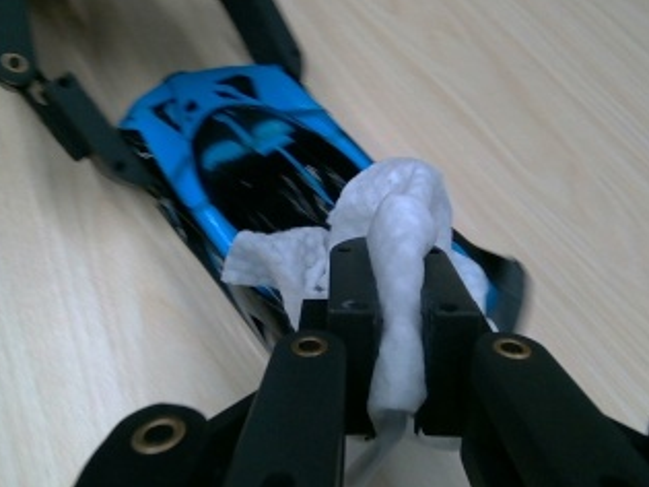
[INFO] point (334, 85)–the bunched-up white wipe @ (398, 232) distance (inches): 5.5
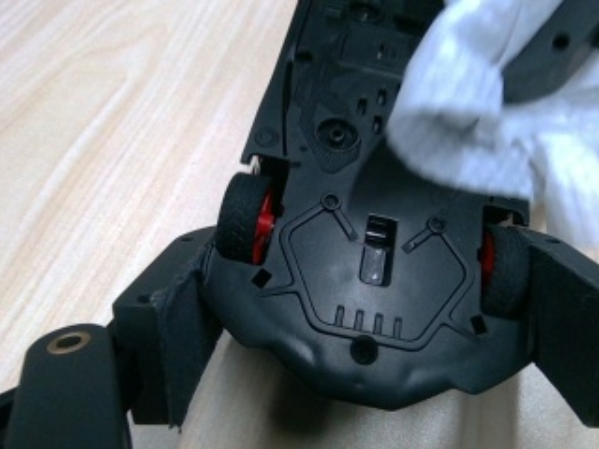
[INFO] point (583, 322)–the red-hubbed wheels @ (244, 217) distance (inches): 2.4
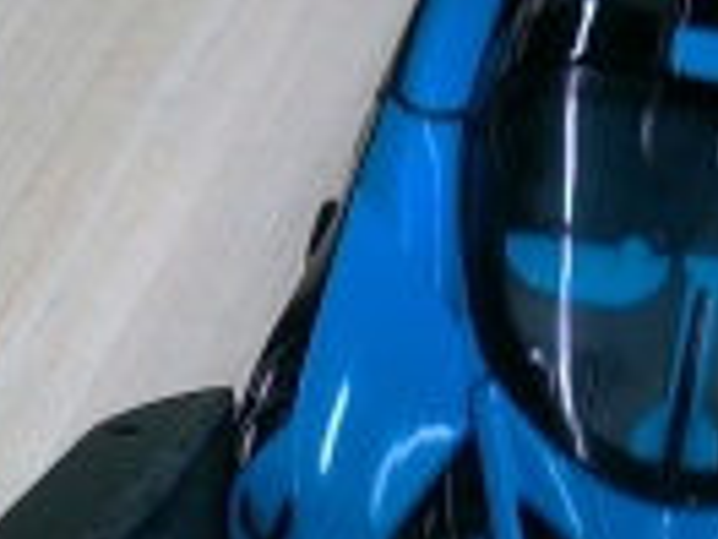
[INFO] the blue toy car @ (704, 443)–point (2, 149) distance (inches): 3.8
